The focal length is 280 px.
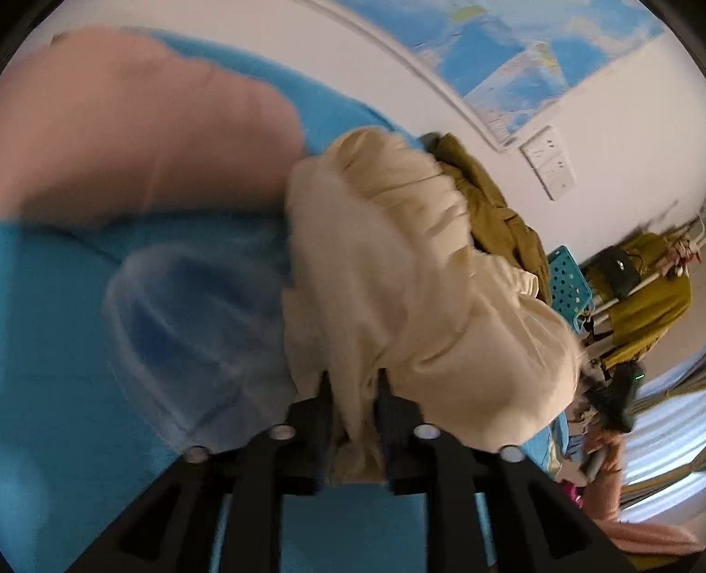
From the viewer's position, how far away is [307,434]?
76mm

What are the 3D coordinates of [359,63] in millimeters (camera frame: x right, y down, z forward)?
(9, -286, 278)

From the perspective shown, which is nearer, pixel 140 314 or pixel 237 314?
pixel 140 314

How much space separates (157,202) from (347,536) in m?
0.209

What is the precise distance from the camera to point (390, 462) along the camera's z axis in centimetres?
6.6

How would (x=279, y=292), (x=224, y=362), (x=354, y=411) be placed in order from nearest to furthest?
(x=354, y=411) < (x=224, y=362) < (x=279, y=292)

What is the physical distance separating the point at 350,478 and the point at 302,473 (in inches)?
2.09

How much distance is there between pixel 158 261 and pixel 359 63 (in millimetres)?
331

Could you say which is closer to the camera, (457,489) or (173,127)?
(457,489)

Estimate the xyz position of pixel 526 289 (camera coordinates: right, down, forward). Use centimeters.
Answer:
(26.7, 0.0, 37.8)

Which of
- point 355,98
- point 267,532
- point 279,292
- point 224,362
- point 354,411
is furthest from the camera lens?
point 355,98

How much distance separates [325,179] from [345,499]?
180 millimetres

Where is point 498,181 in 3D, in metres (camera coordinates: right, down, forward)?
(0.301, -0.222, 0.505)

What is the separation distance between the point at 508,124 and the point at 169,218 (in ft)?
1.667

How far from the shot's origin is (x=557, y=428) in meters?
0.331

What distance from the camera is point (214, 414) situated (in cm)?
10.8

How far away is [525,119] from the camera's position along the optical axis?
365mm

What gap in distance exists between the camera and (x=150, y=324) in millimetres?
107

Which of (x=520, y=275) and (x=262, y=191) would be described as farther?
(x=520, y=275)

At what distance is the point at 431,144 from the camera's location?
1.352ft

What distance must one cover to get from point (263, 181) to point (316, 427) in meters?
0.151

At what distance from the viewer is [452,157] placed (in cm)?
38.2

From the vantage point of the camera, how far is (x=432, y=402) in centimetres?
12.2
